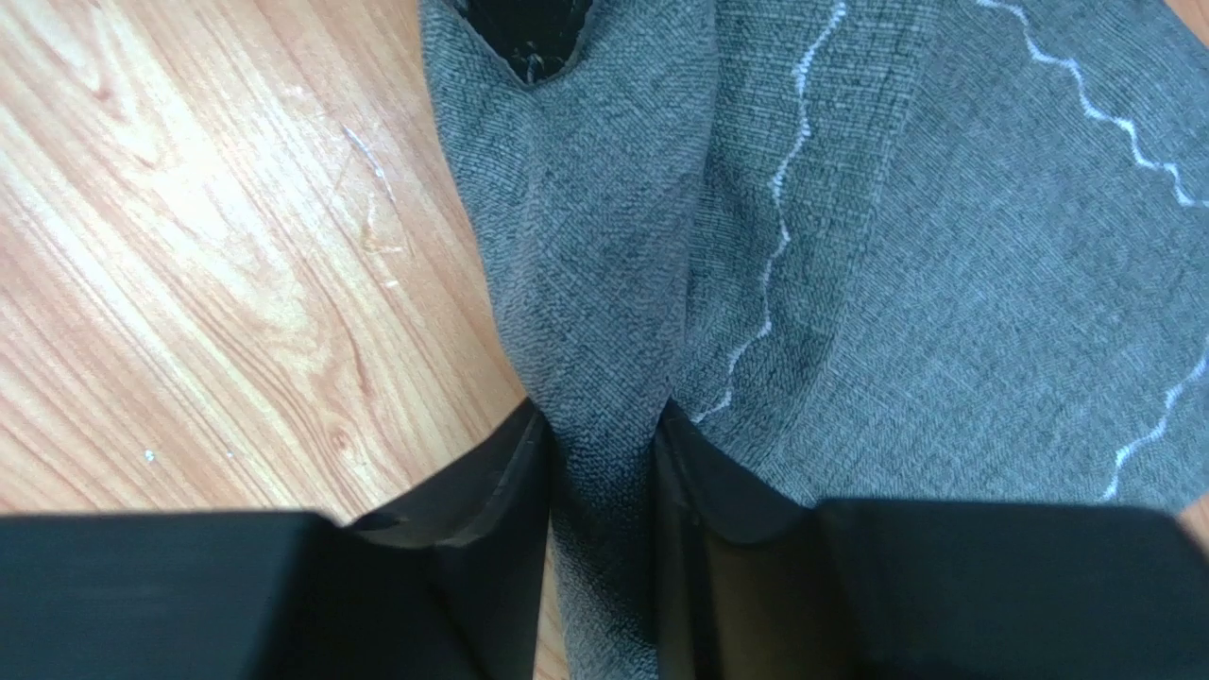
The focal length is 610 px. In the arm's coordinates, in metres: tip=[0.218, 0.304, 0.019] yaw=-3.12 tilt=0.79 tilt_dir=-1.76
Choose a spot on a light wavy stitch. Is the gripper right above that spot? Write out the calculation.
Light wavy stitch: pixel (720, 404)
Where the gripper would land: (594, 407)
Offset right in the image ≈ 0.031 m
Offset up in the image ≈ -0.001 m
Image right, in the arm's axes = (cos(yaw), sin(yaw)) = (cos(-3.12), sin(-3.12)) = (-1.000, -0.022)
Image up, in the arm's axes = (-sin(yaw), cos(yaw)) = (0.022, -1.000)
Move = offset right × image right + offset up × image up = 0.031 × (-1.000, -0.022) + (-0.001) × (0.022, -1.000) = (-0.031, 0.000) m
Target = tip + move = (0.218, 0.304) + (-0.031, 0.000) = (0.187, 0.304) m
Distance to move = √((-0.031)² + 0.000²) = 0.031 m
Lined up (within 0.02 m)? 0.031 ≥ 0.02, so no
